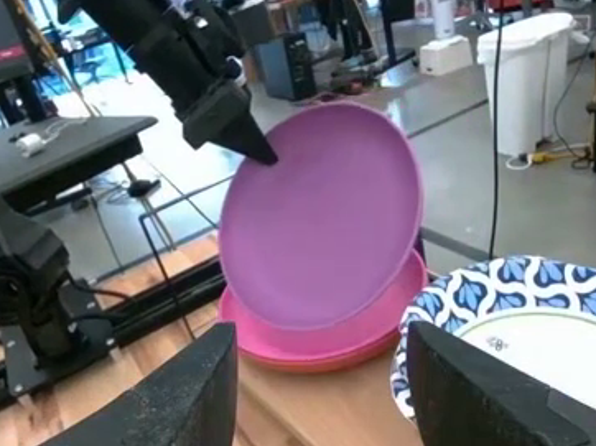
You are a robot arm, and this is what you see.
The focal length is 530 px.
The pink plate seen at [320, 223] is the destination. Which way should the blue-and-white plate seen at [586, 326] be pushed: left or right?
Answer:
left
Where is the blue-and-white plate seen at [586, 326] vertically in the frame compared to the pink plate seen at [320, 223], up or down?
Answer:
down
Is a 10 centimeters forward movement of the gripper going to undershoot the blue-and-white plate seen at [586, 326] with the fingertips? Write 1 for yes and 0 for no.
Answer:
1
